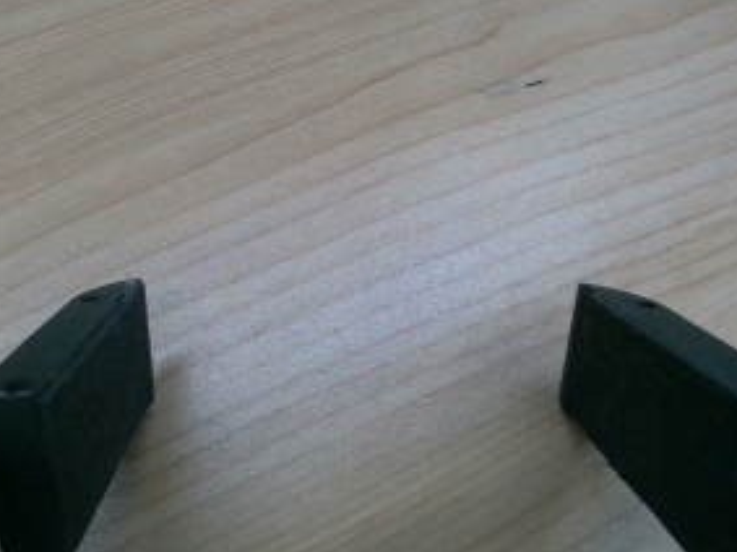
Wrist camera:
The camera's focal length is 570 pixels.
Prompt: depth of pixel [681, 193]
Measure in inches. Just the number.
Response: 5.4

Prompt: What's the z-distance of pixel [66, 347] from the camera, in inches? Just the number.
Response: 2.5

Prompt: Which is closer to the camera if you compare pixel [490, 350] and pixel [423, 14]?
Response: pixel [490, 350]

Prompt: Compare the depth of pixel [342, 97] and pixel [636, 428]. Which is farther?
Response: pixel [342, 97]

